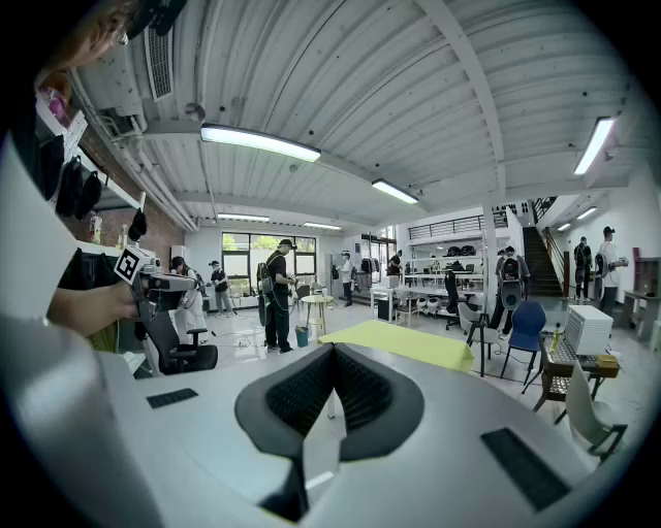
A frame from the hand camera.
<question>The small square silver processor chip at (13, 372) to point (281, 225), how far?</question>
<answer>not visible</answer>
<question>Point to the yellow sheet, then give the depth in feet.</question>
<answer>(408, 341), 3.2 feet</answer>
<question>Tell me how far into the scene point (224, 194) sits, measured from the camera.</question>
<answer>about 9.9 feet</answer>
